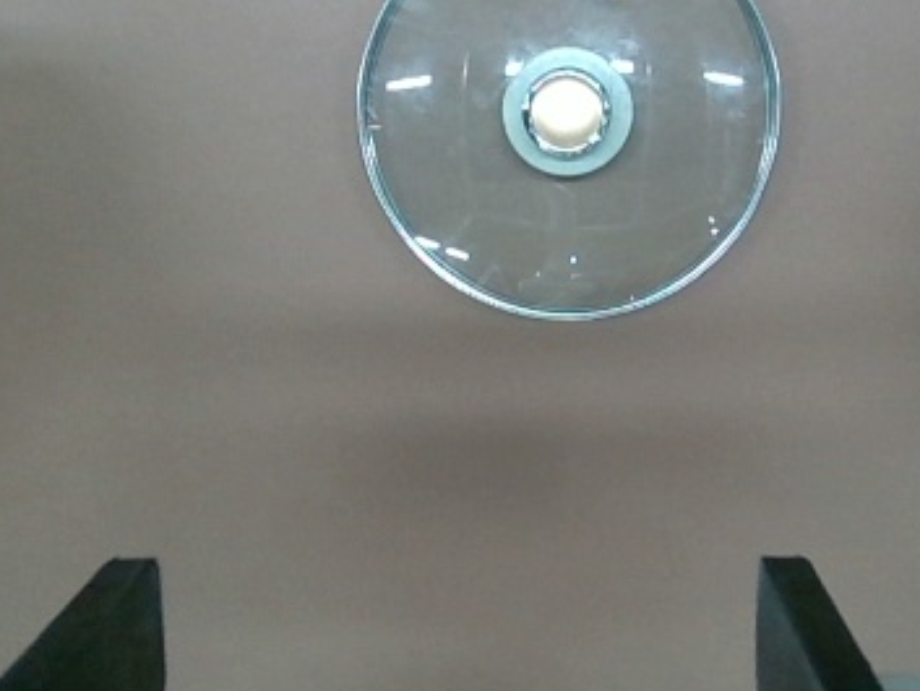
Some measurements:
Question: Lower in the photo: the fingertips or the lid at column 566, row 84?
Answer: The fingertips

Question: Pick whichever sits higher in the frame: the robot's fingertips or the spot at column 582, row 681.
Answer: The robot's fingertips

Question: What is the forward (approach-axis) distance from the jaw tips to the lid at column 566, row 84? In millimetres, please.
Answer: 404 millimetres

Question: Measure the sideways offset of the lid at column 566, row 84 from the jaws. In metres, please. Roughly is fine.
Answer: Right: 0.03 metres

